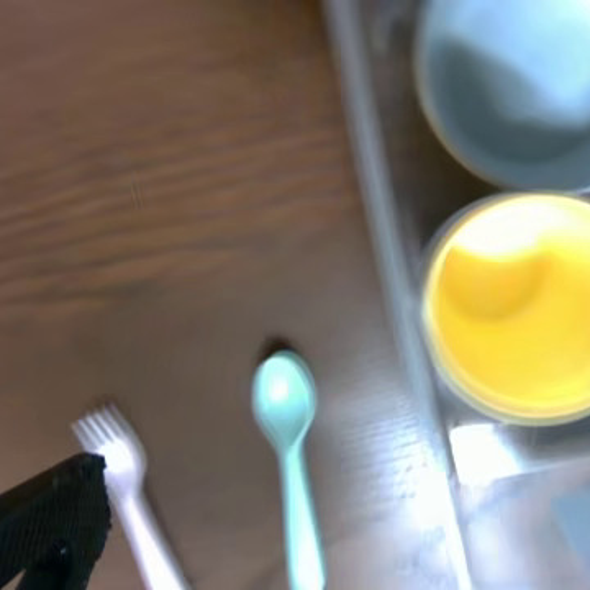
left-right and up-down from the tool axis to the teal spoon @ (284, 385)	left: 3.6 centimeters; down: 11.5 centimeters
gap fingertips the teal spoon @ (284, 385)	22.5 centimeters
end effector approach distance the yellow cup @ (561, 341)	11.6 centimeters
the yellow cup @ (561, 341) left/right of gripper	right
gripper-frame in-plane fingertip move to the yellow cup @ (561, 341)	right: 8.9 centimeters; down: 4.0 centimeters
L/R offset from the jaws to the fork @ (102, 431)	left: 15.1 centimeters
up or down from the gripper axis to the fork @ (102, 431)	down
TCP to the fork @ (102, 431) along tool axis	18.8 centimeters
